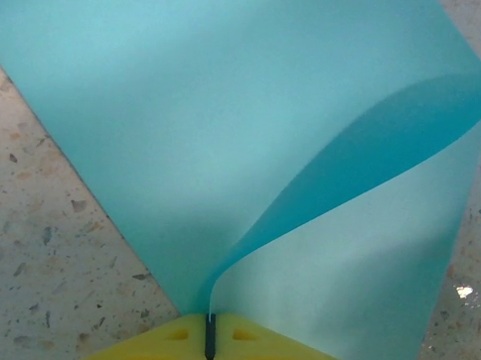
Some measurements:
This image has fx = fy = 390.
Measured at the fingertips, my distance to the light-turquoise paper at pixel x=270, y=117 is 5.4 centimetres.
